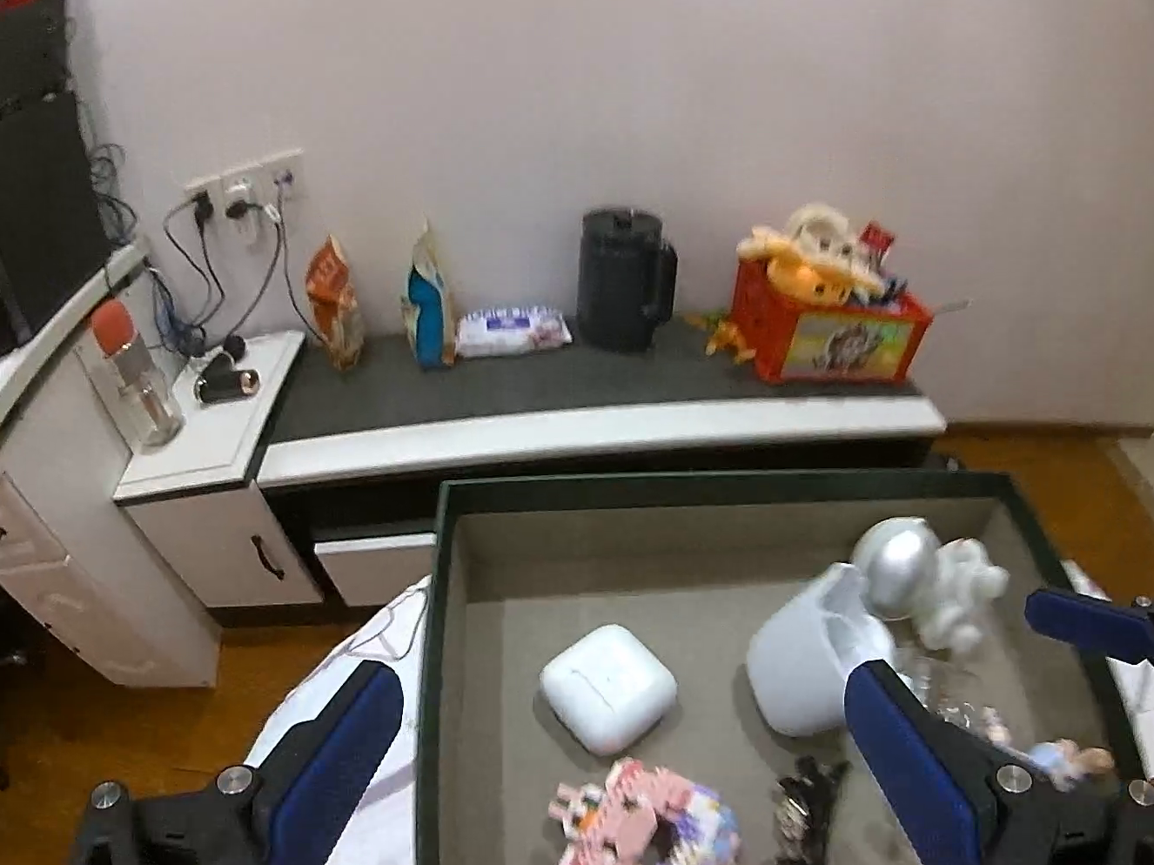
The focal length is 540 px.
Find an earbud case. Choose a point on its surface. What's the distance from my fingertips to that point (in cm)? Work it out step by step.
Where the fingertips would meet: pixel (616, 649), depth ≈ 13.1 cm
Earbud case: pixel (607, 687), depth ≈ 18.4 cm
Forward = object depth - fingertip depth = 18.4 - 13.1 = 5.3 cm
Right of the fingertips ≈ -0.4 cm
Down from the fingertips ≈ 2.9 cm
Total distance = sqrt(forward^2 + right^2 + down^2) = sqrt(5.3^2 + (-0.4)^2 + 2.9^2) = 6.1 cm
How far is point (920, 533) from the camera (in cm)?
20.9
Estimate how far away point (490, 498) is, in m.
0.201
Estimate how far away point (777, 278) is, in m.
0.759
